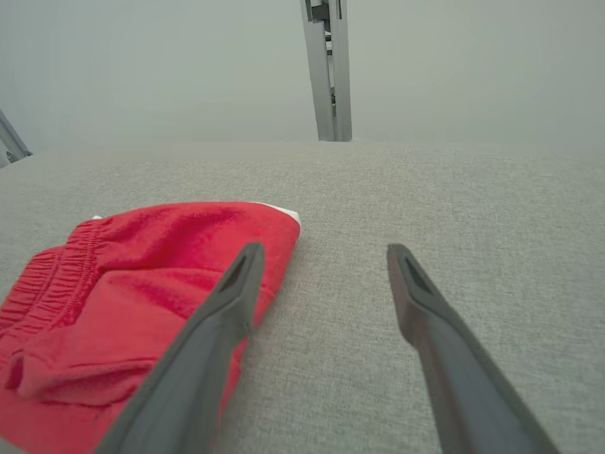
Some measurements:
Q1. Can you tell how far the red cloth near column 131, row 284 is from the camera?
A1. 167 millimetres

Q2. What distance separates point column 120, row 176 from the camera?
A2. 375 millimetres

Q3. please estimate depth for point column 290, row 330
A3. 180 millimetres

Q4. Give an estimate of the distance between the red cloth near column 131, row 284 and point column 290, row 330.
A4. 89 millimetres

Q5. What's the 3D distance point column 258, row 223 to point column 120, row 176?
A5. 264 millimetres

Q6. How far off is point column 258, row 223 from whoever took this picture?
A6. 199 millimetres

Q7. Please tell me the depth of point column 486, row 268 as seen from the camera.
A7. 192 millimetres

